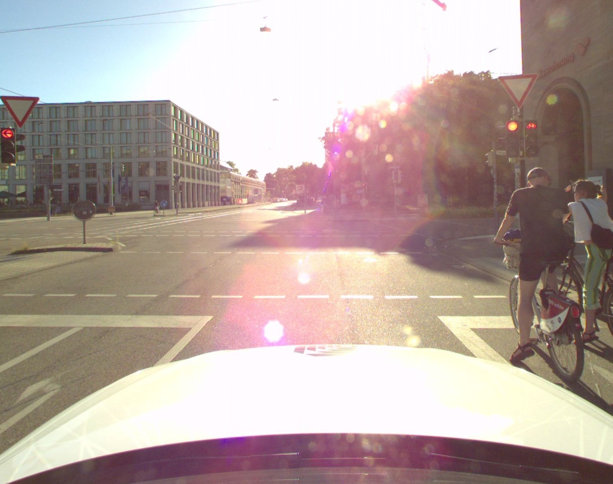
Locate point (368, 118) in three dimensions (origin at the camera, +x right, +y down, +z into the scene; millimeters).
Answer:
(7187, -14034, 43374)

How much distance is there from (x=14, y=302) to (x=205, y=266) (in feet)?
11.9

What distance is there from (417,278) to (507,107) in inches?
1591

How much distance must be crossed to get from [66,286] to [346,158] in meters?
40.4

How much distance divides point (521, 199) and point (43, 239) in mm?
18699

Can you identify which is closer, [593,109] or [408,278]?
[408,278]

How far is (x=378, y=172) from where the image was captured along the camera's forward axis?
4322 cm

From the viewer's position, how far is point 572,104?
12.9m

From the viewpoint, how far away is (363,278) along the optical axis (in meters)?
7.75

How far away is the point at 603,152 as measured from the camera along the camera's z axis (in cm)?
993

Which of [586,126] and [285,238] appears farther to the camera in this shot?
[285,238]

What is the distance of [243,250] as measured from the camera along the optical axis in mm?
12187

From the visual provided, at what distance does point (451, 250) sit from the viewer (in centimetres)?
1143

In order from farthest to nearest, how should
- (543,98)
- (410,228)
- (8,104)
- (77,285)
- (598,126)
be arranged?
(410,228), (543,98), (598,126), (8,104), (77,285)

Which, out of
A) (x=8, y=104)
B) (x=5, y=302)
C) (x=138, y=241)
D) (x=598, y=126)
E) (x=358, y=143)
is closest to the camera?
(x=5, y=302)

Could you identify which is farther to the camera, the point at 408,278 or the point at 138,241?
the point at 138,241

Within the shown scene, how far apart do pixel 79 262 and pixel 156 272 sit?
2.86m

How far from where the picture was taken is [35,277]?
8232mm

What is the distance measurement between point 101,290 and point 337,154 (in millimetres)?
41205

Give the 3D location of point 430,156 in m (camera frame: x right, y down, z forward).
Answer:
(13.48, -9.12, 40.97)

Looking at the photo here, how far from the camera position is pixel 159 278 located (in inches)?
311

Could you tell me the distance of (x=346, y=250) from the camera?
465 inches

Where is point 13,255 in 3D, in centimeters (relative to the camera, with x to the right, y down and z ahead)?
(-855, 34, 1186)
